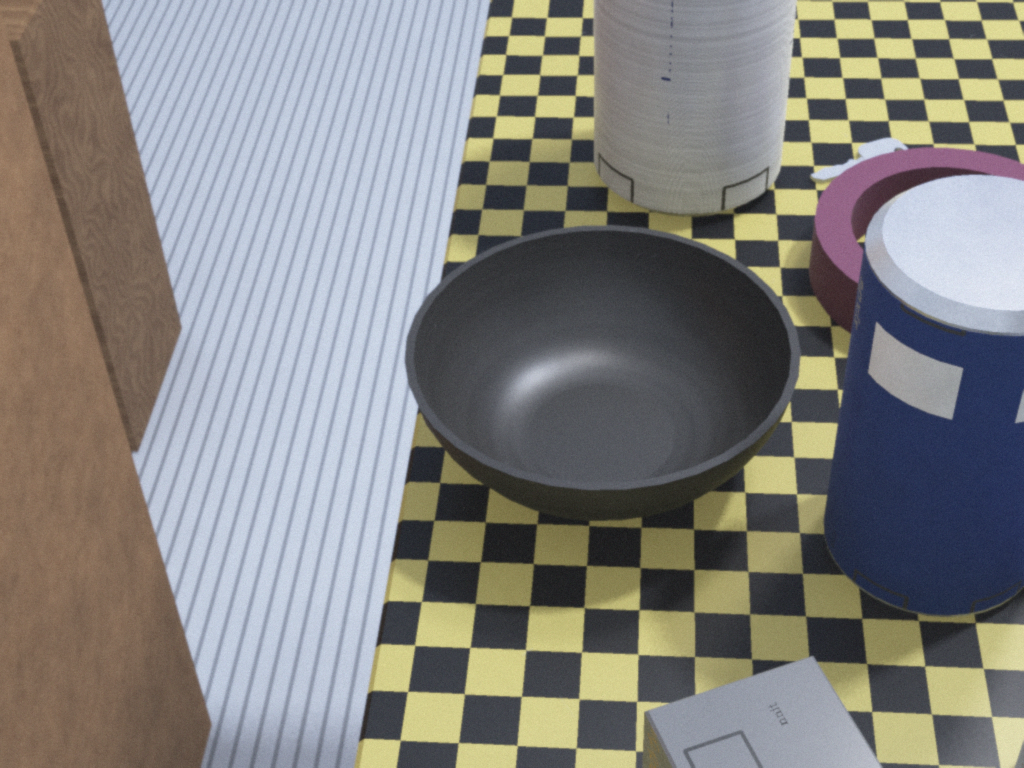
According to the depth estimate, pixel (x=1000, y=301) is 0.391 metres from the camera.
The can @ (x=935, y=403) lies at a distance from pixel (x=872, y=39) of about 0.349 metres.
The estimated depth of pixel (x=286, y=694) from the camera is 1.575 metres.
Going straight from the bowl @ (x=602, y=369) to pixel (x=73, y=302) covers 0.696 metres.
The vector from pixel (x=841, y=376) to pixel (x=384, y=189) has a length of 1.702 metres.
